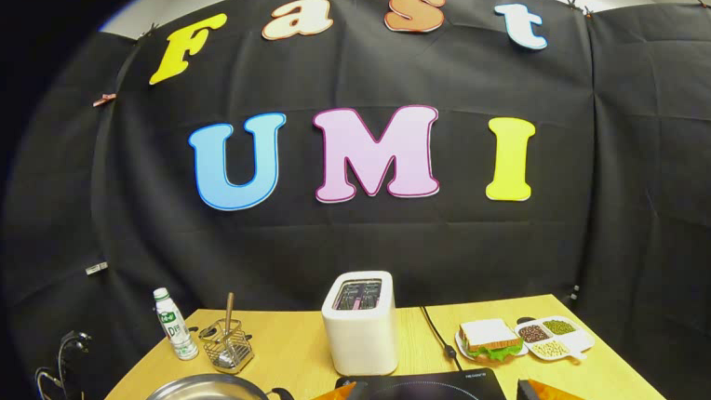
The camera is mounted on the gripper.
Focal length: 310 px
The z-distance from the camera to the surface at x=213, y=387 is 15.8 inches.
The segment joining the surface at x=374, y=111 and the surface at x=677, y=181 has a length of 38.0 inches.
The depth of the surface at x=374, y=111 is 34.3 inches.
In this image, the depth of the surface at x=677, y=181 is roughly 19.7 inches.
The surface at x=528, y=102 sits deeper in the scene than the surface at x=285, y=376, by 12.9 inches.
From the lens, the surface at x=294, y=271 is about 36.5 inches away.
